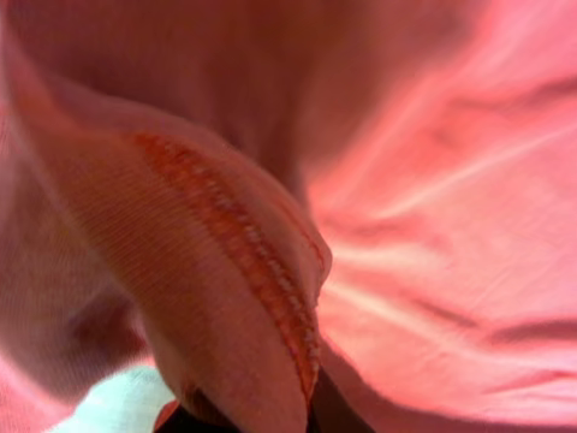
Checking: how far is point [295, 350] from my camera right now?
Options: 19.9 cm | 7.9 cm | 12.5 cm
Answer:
7.9 cm
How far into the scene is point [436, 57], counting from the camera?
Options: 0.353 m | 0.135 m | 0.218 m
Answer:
0.135 m
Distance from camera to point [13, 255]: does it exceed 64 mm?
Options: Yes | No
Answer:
Yes
